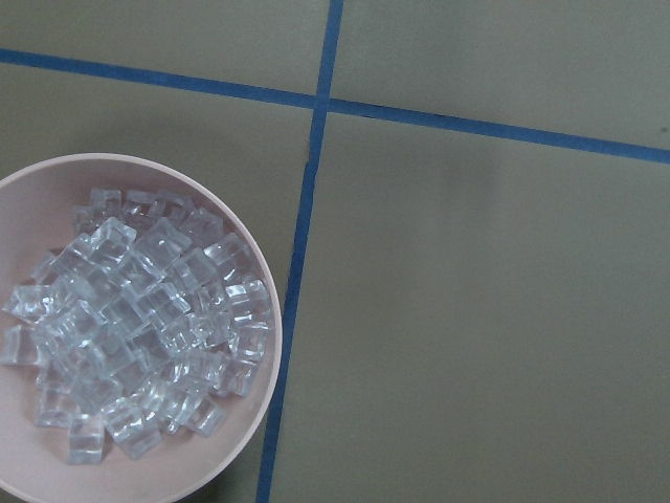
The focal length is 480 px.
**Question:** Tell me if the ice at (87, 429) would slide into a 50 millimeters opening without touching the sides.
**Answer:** Yes

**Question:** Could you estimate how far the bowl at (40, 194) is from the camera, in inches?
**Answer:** Looks like 11.3 inches.

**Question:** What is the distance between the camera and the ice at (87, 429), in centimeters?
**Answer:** 31.0 centimeters or so.

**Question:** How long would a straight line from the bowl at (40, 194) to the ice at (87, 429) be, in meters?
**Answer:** It's about 0.151 meters.

